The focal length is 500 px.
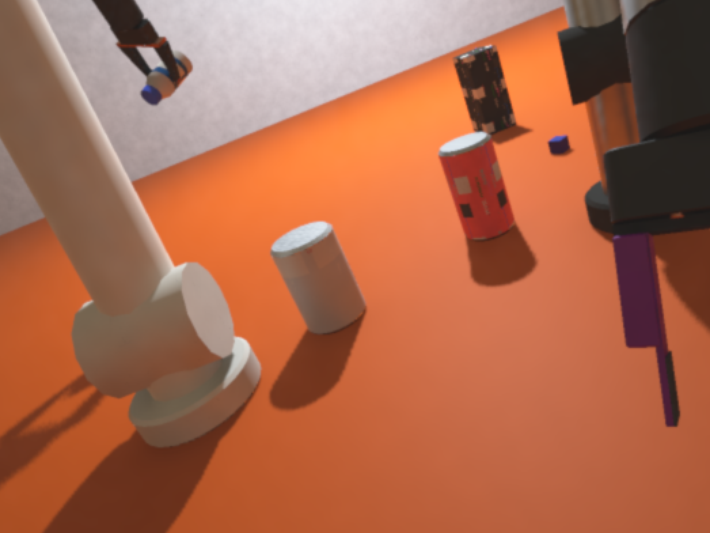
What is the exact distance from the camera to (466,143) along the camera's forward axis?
57.9 centimetres

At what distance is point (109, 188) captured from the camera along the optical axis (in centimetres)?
45.4

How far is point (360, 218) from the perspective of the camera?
0.88 m

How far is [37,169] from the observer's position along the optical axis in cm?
43.3

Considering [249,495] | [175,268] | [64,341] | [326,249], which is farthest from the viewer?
[64,341]

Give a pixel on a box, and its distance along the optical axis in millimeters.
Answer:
(485, 90), 995 millimeters

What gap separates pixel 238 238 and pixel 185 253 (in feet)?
0.47

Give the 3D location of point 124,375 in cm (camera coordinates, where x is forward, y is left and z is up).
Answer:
(47.5, 21.1, -10.0)

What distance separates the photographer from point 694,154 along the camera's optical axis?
0.638ft

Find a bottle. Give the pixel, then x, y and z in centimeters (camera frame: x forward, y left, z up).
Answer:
(163, 80), at (79.9, 30.2, 29.5)

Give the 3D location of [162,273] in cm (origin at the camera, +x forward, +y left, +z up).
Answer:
(48.3, 18.1, -0.6)

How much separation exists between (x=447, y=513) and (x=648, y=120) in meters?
0.25

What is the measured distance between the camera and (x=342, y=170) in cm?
126.6

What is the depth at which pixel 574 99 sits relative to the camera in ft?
1.55

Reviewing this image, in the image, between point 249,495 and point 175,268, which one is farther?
point 175,268

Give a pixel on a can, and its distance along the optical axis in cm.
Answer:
(477, 186), 58.1 cm

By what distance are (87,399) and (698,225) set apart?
2.280ft

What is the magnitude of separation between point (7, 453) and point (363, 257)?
0.49m

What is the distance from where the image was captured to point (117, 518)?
43.6 centimetres

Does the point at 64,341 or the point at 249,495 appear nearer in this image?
the point at 249,495
